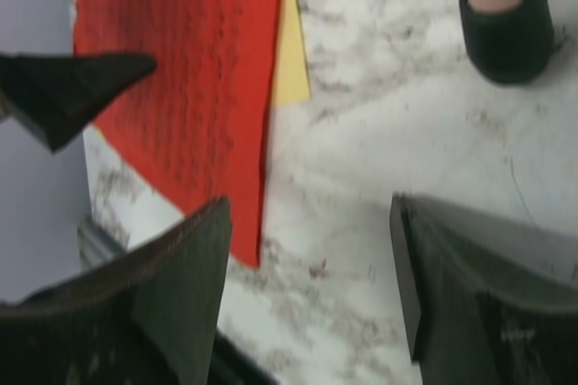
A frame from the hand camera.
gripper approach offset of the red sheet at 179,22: 14 centimeters
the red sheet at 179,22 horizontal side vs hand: left
